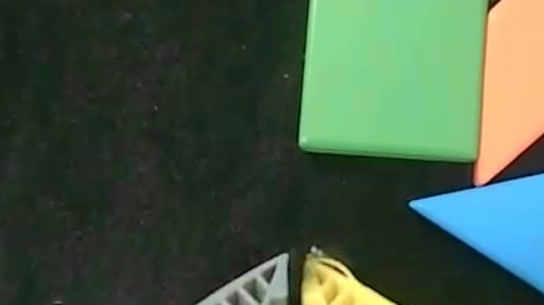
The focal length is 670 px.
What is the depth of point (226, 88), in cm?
14.1
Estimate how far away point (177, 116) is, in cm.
14.2
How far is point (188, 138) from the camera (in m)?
0.14
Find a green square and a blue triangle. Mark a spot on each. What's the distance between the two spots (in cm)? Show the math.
Green square: pixel (395, 55), depth ≈ 13.2 cm
Blue triangle: pixel (532, 225), depth ≈ 13.0 cm
Difference in the image plane ≈ 4.2 cm
Depth difference = 13.2 − 13.0 = 0.2 cm
Distance = √(difference in the image plane² + depth difference²) = √(4.2² + 0.2²) = 4.2 cm
